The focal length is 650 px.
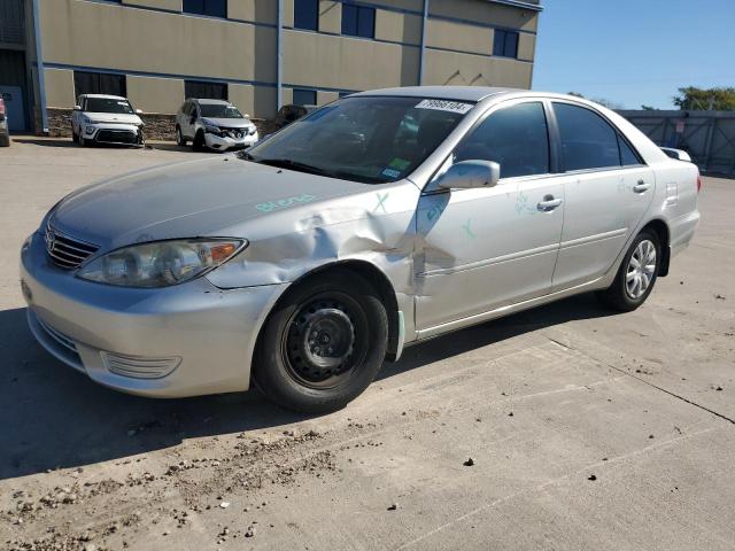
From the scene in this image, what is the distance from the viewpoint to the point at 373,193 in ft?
10.9

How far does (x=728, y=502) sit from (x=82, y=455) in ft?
9.30

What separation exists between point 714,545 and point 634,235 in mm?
2922

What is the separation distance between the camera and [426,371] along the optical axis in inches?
157

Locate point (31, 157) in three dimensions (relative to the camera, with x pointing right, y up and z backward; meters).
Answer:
(-8.30, 2.91, -16.06)

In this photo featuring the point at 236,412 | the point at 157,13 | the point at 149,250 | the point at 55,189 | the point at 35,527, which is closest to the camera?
the point at 35,527

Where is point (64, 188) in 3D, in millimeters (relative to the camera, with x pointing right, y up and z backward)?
(-4915, 1408, -10562)

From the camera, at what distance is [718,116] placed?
27.1 metres

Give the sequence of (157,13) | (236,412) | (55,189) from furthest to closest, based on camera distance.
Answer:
1. (157,13)
2. (55,189)
3. (236,412)

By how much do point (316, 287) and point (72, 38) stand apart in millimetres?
24888

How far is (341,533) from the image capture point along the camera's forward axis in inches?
97.1

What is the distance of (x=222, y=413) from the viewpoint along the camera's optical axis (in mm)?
3326

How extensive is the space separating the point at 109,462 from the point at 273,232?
124 centimetres

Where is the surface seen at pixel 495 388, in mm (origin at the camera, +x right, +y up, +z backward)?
(751, -664, -3814)

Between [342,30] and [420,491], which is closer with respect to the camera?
[420,491]

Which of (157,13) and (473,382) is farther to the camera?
(157,13)

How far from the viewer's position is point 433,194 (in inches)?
139

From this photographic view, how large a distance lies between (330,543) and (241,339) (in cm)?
97

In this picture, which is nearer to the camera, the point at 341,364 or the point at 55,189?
the point at 341,364

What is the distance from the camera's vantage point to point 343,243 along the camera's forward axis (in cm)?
315

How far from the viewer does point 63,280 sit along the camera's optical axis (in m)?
2.96

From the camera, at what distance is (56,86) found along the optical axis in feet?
79.3

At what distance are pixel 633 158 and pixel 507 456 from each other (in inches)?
117
